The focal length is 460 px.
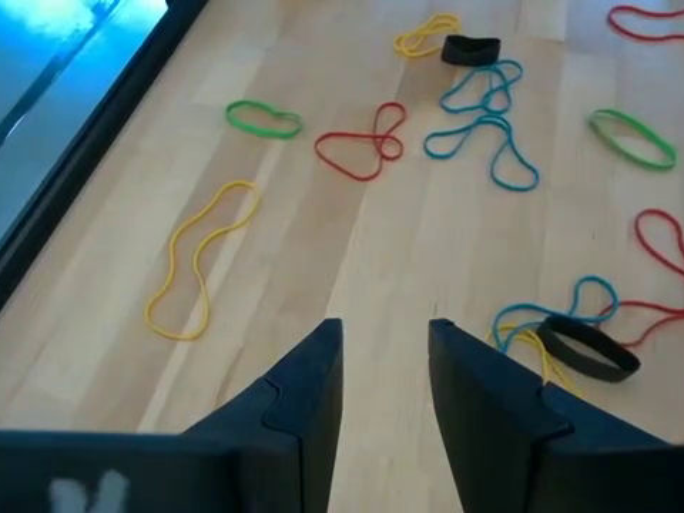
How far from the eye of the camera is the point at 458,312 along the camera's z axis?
32.1 centimetres

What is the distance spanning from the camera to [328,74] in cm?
44.6

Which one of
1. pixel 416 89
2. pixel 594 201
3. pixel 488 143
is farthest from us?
pixel 416 89

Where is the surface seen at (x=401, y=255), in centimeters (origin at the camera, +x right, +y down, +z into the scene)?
(4.4, 0.0, 34.5)

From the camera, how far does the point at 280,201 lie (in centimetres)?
37.6

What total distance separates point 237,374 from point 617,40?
46.1 centimetres

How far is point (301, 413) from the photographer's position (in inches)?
2.47

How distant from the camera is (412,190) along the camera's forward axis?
0.374 meters

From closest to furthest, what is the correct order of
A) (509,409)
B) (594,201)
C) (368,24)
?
(509,409), (594,201), (368,24)

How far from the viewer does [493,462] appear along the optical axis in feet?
0.230

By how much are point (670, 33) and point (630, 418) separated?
379mm

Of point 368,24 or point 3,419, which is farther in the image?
point 368,24

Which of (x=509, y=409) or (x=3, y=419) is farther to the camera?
(x=3, y=419)

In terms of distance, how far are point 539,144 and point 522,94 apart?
60 millimetres

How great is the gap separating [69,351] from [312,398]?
0.321 metres

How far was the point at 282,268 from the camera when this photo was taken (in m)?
0.345

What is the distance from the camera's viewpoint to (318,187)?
0.381 metres

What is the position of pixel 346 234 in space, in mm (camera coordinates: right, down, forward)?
(4, -17, 357)

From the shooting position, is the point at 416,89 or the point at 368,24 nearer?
the point at 416,89

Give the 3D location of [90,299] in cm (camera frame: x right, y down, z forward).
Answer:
(-19.0, 3.3, 34.1)

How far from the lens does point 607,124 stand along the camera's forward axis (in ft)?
1.299

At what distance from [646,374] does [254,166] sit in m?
0.324

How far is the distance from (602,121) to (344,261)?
0.255m
